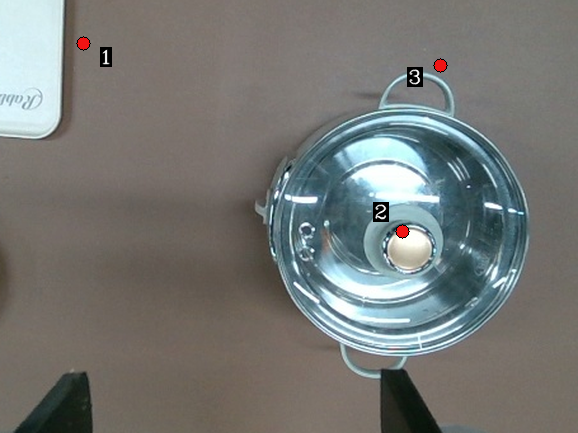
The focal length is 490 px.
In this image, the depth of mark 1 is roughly 0.585 m.
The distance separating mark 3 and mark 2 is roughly 0.257 m.
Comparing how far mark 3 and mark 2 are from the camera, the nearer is mark 2.
